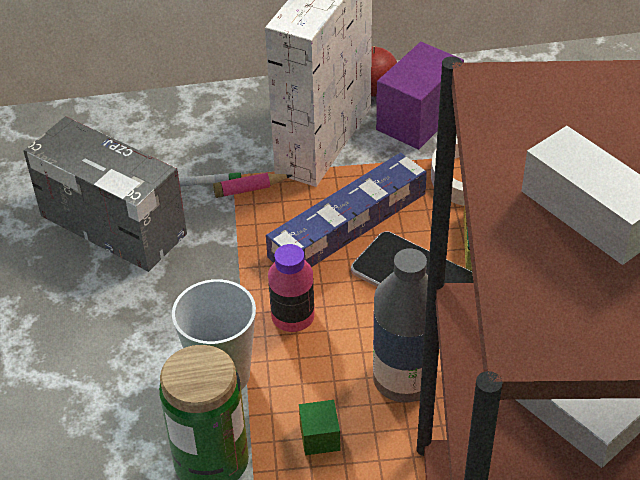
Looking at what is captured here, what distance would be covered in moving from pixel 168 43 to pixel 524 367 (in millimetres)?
1159

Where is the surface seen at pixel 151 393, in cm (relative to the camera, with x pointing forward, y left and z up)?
(122.2, 17.1, -15.6)

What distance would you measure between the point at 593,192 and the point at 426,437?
50.6 cm

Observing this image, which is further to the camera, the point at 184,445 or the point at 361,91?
the point at 361,91

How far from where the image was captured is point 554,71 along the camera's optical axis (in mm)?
815

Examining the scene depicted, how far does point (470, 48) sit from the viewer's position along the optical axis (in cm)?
179.3

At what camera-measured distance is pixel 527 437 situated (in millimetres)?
885

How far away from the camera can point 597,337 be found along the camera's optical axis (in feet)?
2.155

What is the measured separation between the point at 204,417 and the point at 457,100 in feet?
1.328

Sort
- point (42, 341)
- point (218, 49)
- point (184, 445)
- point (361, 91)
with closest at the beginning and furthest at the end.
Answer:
point (184, 445)
point (42, 341)
point (361, 91)
point (218, 49)

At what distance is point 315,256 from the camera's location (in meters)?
1.328

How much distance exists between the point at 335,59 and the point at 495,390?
77.2 centimetres

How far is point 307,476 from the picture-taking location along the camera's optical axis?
1151 mm

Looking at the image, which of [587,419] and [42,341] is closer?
[587,419]

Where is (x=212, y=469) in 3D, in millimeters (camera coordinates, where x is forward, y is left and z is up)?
(1110, 99, -212)

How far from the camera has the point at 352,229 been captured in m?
1.347

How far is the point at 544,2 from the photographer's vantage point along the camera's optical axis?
1753 millimetres
